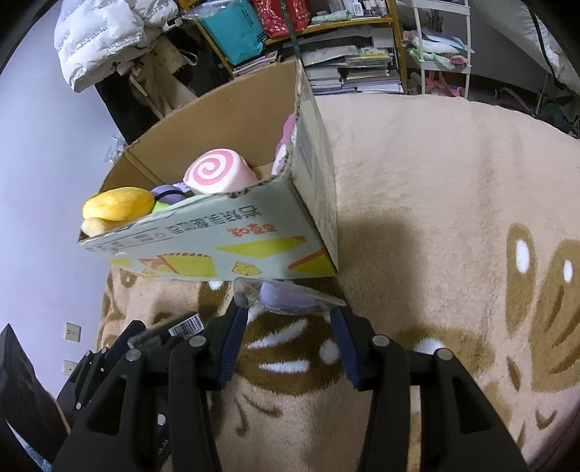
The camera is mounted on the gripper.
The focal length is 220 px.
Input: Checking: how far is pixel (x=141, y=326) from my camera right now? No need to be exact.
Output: 6 in.
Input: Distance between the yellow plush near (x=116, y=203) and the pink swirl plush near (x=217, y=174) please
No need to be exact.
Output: 4 in.
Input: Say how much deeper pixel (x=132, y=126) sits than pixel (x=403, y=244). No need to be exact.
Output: 19 in.
